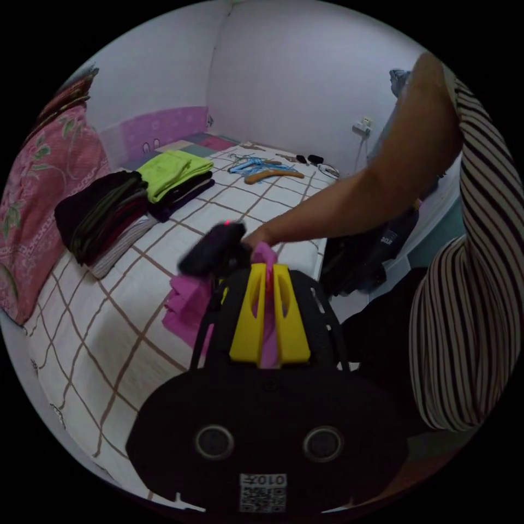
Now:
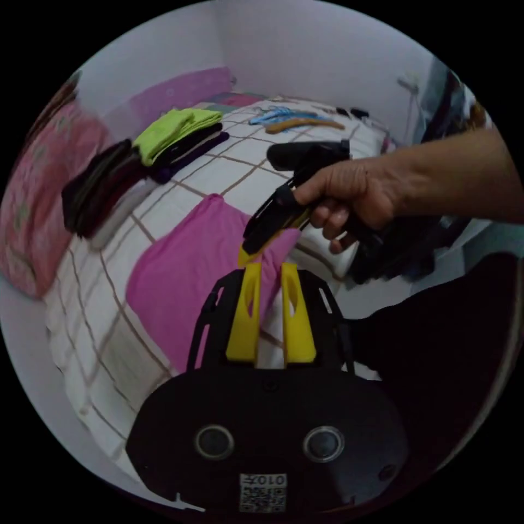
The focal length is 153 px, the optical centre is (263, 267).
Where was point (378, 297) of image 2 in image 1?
[341, 311]
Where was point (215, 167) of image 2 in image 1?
[210, 212]
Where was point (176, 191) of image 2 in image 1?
[179, 229]
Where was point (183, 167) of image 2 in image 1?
[180, 207]
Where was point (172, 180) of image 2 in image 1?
[172, 219]
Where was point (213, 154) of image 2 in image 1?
[204, 199]
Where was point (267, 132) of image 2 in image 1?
[245, 182]
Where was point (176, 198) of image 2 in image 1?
[180, 236]
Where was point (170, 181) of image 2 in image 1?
[170, 220]
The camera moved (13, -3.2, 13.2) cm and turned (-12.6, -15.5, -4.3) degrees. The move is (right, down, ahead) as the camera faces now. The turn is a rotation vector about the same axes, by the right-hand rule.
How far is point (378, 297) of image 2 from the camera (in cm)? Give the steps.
Same point in image 1: (341, 311)
Lens distortion: too large to triangulate
Depth ≈ 104.0 cm
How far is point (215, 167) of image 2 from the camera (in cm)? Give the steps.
Same point in image 1: (210, 212)
Lens distortion: too large to triangulate
Depth ≈ 47.1 cm
